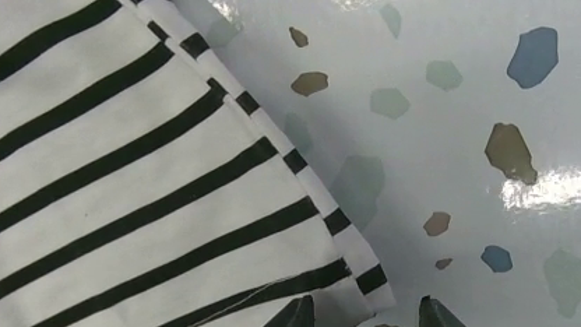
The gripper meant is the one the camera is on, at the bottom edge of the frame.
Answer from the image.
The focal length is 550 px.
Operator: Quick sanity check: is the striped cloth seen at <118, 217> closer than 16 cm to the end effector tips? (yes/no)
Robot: Yes.
